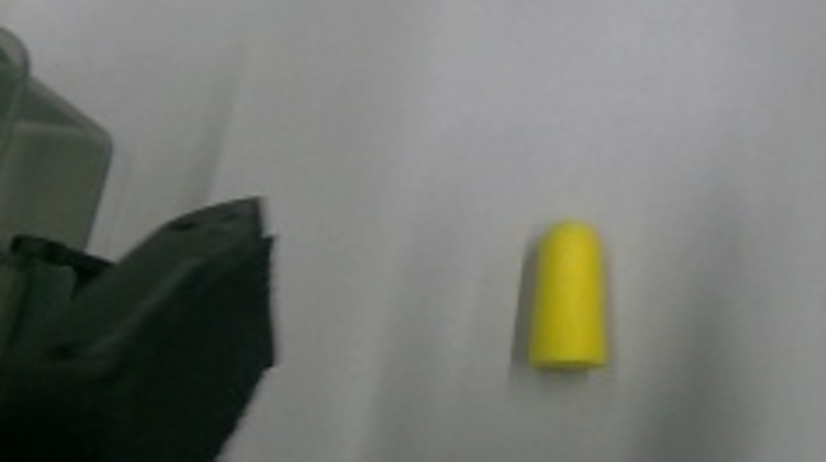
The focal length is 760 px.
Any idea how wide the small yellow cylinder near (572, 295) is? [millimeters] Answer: 12
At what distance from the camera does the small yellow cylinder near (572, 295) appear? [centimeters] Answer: 12.3
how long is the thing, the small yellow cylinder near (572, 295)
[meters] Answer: 0.024
